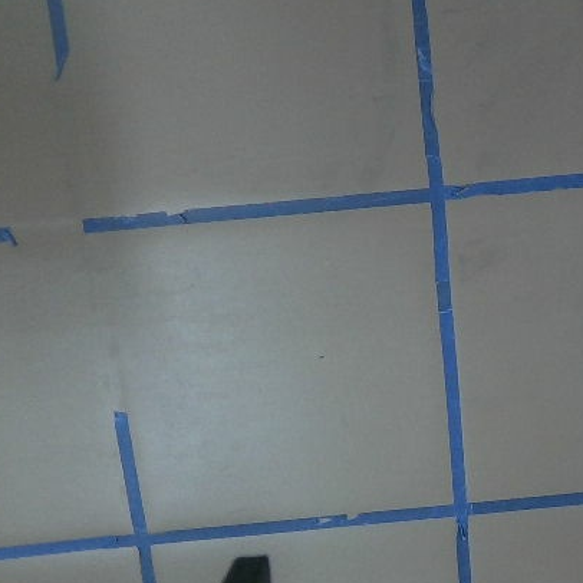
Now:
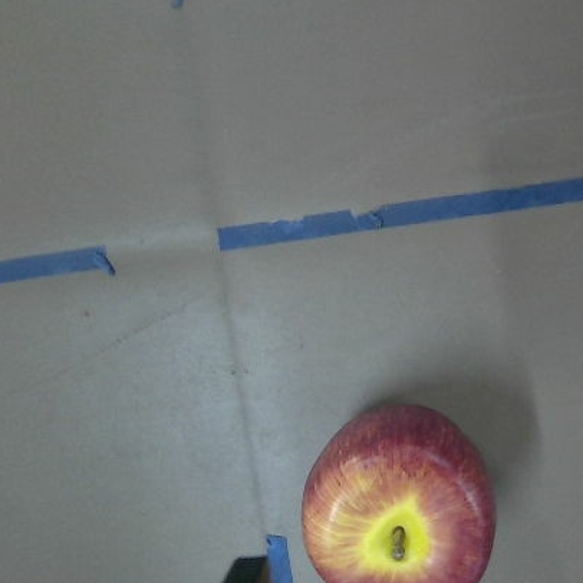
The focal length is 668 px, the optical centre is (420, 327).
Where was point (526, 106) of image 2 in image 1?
[273, 154]
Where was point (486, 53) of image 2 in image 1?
[248, 120]
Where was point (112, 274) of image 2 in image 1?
[15, 245]
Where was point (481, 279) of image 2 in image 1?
[247, 257]
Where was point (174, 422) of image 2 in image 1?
[55, 339]
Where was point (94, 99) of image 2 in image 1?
[2, 134]
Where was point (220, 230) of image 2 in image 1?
[84, 220]
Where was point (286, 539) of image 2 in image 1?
[127, 414]
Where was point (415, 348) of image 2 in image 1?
[207, 298]
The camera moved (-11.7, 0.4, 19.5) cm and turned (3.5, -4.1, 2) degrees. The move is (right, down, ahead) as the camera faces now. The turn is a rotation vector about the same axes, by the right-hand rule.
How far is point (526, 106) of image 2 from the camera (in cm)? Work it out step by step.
Match in image 1: (273, 154)
Lens distortion: small
With the camera's turn undone = (273, 154) rotated by (-3.5, 4.1, -2) degrees = (319, 203)
Shift in x = 319 - 526 = -207 px
Pixels from centre = 319 - 420 = -101 px
Depth = (focal length * move right - pixels from centre * move ahead) / shift = (668 * (-11.7) - (-101) * 19.5) / (-207) = (-7815.6 - (-1969.5)) / (-207) = -5846.1 / (-207) = 28.2 cm
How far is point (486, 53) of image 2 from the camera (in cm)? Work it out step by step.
Match in image 1: (248, 120)
Lens distortion: small
With the camera's turn undone = (248, 120) rotated by (-3.5, 4.1, -2) degrees = (294, 172)
Shift in x = 294 - 486 = -192 px
Pixels from centre = 294 - 420 = -126 px
Depth = (focal length * move right - pixels from centre * move ahead) / shift = (668 * (-11.7) - (-126) * 19.5) / (-192) = (-7815.6 - (-2457)) / (-192) = -5358.6 / (-192) = 27.9 cm
